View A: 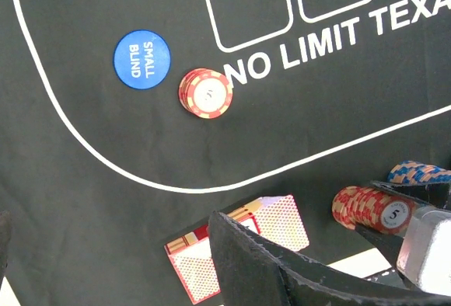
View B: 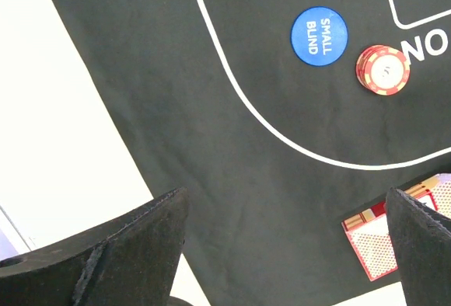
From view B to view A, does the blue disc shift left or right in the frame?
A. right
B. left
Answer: B
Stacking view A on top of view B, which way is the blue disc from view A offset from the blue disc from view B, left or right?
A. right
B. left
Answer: B
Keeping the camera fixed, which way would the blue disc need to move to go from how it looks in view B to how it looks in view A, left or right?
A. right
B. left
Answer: B
